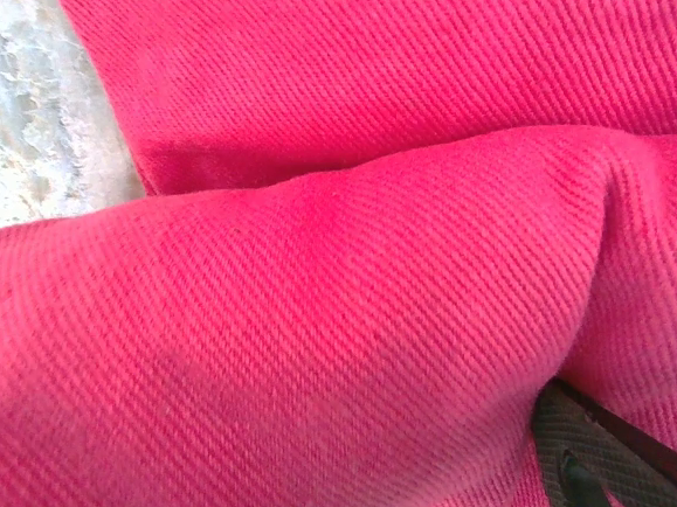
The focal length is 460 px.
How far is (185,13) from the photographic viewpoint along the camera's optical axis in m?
0.09

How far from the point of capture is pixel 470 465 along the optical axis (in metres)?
0.08

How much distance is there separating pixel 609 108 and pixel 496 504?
0.08 metres

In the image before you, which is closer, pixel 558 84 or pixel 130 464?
pixel 130 464

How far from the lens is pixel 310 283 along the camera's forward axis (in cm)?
7.1

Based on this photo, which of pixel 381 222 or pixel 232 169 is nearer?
pixel 381 222

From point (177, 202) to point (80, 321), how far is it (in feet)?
0.09

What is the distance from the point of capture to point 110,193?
124 millimetres

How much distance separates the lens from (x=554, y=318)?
7.2 cm

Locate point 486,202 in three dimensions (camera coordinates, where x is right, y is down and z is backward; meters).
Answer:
(0.024, -0.008, -0.074)

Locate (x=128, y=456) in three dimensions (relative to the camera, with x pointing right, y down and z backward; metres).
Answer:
(-0.030, 0.029, -0.065)

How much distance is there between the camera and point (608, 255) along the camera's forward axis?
0.243ft

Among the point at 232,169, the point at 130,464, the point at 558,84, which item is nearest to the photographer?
the point at 130,464

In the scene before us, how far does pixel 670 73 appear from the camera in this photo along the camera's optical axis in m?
0.09

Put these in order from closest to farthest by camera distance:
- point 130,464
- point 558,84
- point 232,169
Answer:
point 130,464 → point 558,84 → point 232,169

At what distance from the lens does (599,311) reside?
0.08 m

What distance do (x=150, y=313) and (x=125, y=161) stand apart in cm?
6.5

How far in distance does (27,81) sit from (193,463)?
4.01 inches

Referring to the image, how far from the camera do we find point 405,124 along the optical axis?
3.67 inches

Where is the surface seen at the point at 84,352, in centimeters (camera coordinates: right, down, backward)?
(-3.7, 1.5, -6.7)

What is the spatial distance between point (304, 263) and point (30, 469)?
47mm

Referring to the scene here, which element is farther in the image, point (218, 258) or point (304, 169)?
point (304, 169)

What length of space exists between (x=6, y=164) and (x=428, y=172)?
11.6 cm
